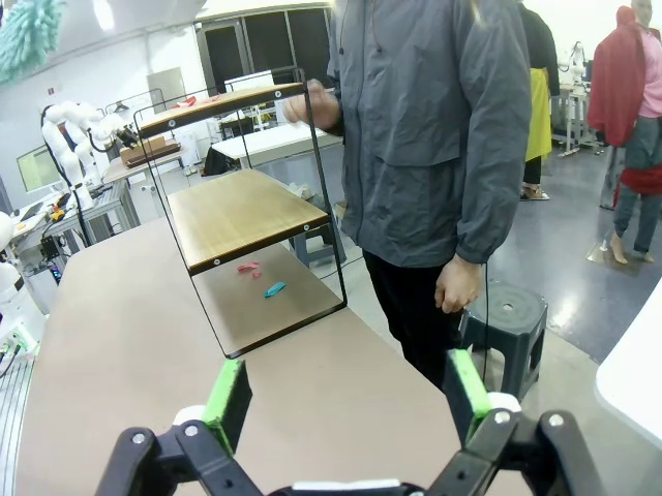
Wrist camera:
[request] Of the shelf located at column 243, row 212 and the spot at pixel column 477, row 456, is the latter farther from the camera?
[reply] No
